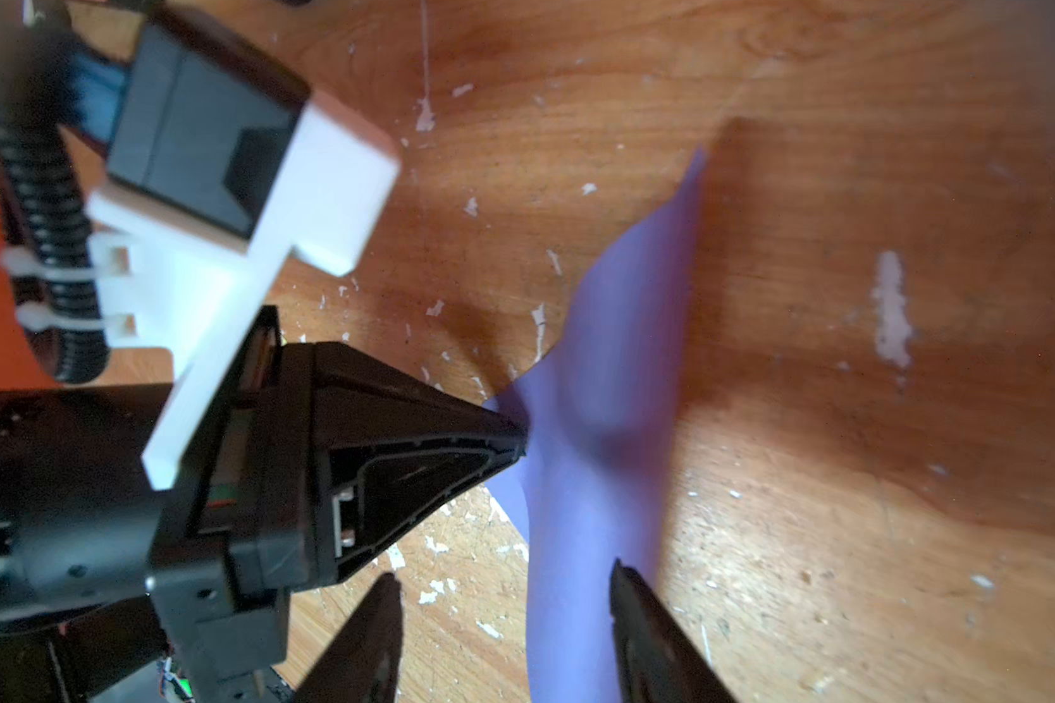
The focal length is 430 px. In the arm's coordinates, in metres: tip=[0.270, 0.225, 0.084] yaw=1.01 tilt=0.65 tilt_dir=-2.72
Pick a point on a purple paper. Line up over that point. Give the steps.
Purple paper: at (618, 440)
Going straight down, the gripper lands at: (600, 496)
Gap right in the picture: about 0.005 m
Gap up in the picture: about 0.018 m
Picture right, in the arm's axes = (cos(yaw), sin(yaw)) = (cos(1.01), sin(1.01)) = (0.532, 0.847)
Picture up, in the arm's axes = (-sin(yaw), cos(yaw)) = (-0.847, 0.532)
Move = gap right * picture right + gap up * picture up = 0.005 * (0.532, 0.847) + 0.018 * (-0.847, 0.532) = (-0.013, 0.014) m
Goal = tip + move = (0.270, 0.225) + (-0.013, 0.014) = (0.257, 0.239) m
Distance to move = sqrt((-0.013)^2 + 0.014^2) = 0.019 m
Lined up before moving (within 0.02 m)? 0.019 < 0.02, so yes
